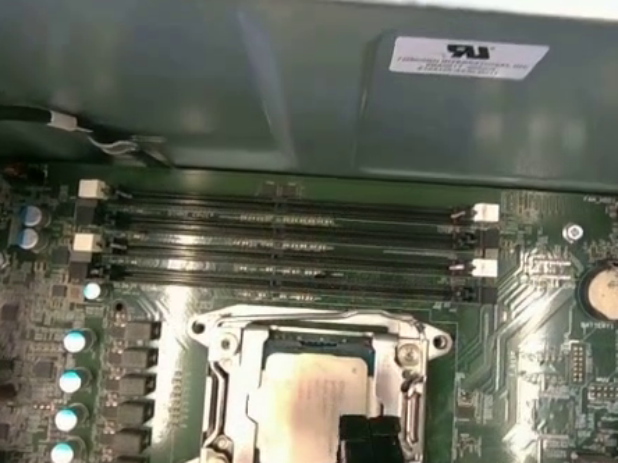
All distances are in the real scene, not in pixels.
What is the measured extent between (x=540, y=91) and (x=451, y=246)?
0.315ft

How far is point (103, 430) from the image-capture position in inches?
8.41

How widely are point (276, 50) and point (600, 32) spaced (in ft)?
0.208

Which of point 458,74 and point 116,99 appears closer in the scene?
point 458,74

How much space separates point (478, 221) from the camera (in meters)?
0.204

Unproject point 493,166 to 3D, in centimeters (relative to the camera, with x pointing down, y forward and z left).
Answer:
(-2.4, 19.8, -6.7)

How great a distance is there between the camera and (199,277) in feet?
0.717

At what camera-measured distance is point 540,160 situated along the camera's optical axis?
185 mm

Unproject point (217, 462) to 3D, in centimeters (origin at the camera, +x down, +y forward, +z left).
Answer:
(8.5, 20.5, 3.3)

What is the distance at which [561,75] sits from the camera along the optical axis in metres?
0.117

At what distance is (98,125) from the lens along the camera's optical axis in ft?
0.633

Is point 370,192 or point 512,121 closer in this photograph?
point 512,121

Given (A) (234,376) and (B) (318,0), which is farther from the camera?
(A) (234,376)

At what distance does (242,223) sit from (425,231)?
2.83 inches

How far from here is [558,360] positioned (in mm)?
211

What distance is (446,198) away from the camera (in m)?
0.217

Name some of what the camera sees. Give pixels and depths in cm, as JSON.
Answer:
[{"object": "green circuit board", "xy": [539, 363], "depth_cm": 21.1}, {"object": "cpu cover", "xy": [414, 394], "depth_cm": 20.5}, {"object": "dull grey sheet-metal case wall", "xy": [241, 56], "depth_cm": 12.3}]

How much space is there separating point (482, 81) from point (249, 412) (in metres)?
0.145
